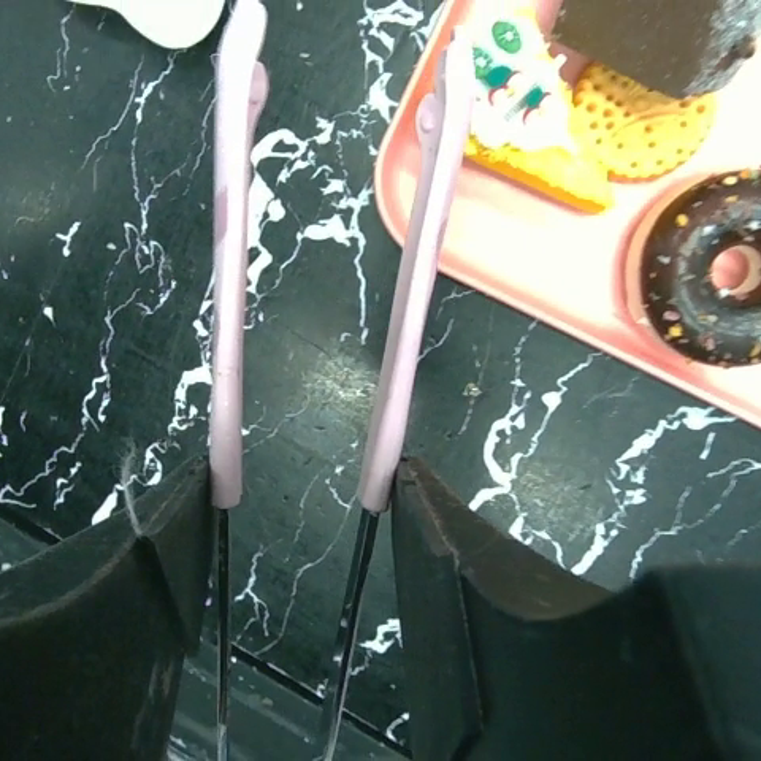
Input: Along the horizontal axis of the image, is the chocolate sprinkled doughnut at (742,267) left or right of the flat pink rectangular tray at (600,222)? Return JSON.
Output: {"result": "right"}
Input: If the gripper moves 0.3 meters forward, will its fingertips overshoot the flat pink rectangular tray at (600,222)? Return JSON.
Output: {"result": true}
